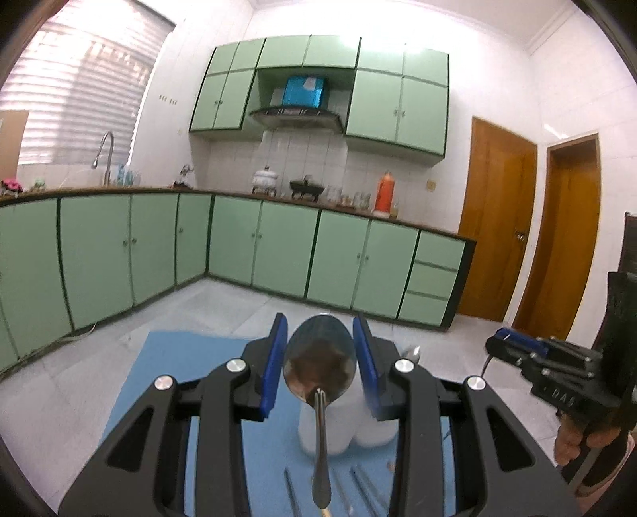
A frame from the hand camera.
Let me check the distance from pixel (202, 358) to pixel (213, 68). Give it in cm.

269.0 centimeters.

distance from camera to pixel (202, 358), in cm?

39.6 centimeters.

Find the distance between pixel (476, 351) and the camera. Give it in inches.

59.6 inches.

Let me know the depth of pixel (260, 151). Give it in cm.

230.6 centimeters.

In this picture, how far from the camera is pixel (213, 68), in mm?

1750 millimeters.

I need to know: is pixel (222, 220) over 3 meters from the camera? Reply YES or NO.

NO.

